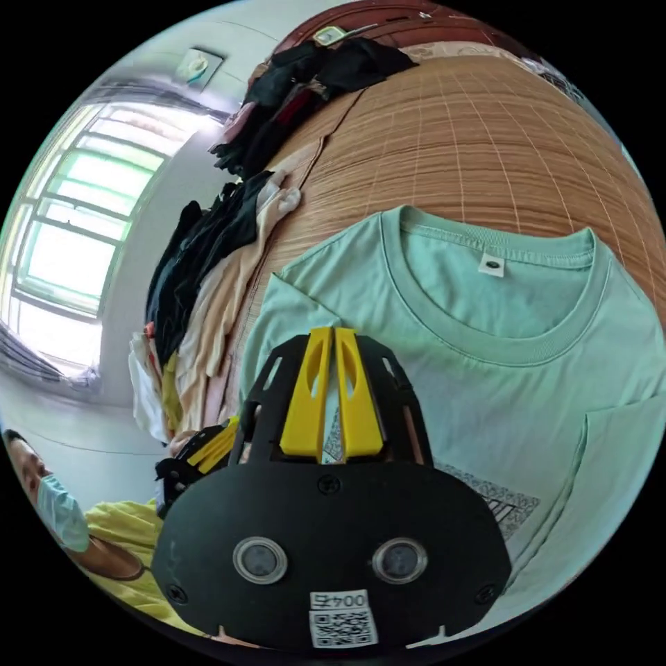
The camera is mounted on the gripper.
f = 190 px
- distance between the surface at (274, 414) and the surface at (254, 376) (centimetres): 21.1
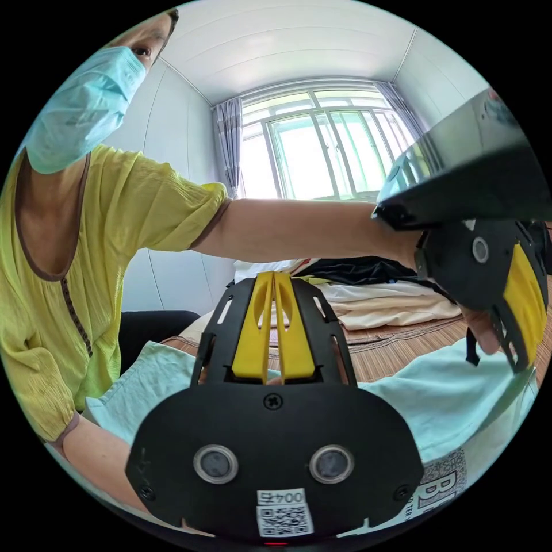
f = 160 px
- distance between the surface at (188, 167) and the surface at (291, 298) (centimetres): 184.5
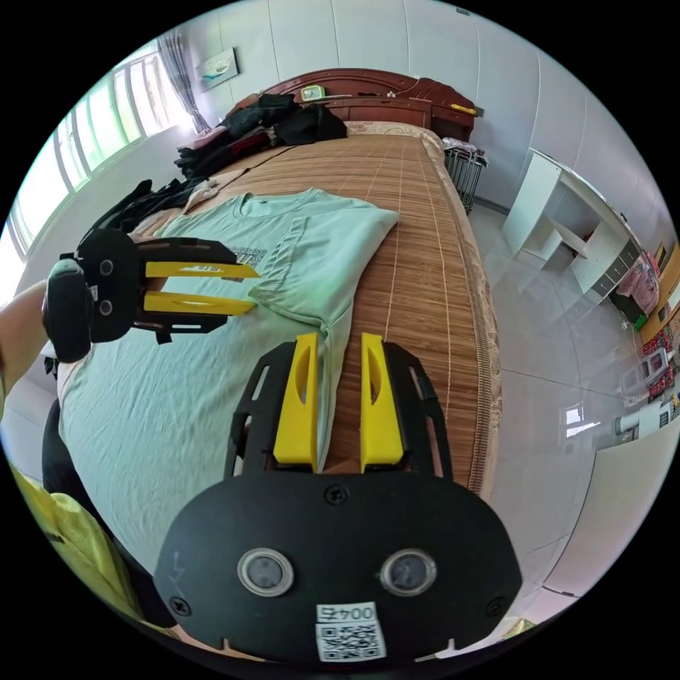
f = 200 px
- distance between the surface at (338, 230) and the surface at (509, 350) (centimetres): 96.2
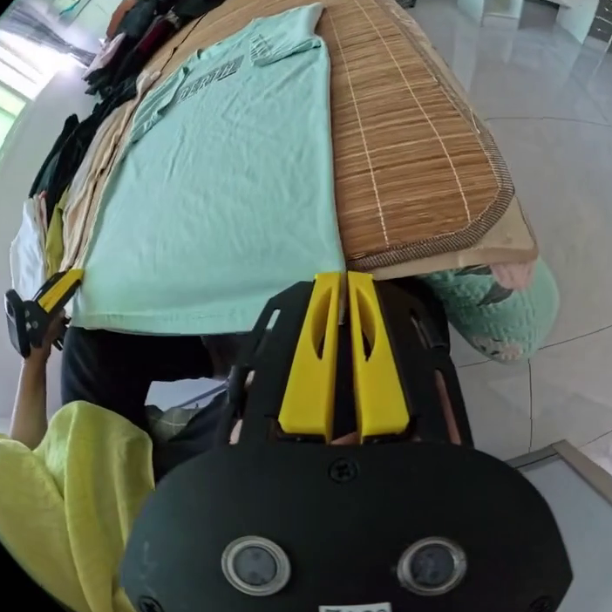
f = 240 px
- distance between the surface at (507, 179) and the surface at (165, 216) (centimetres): 39.1
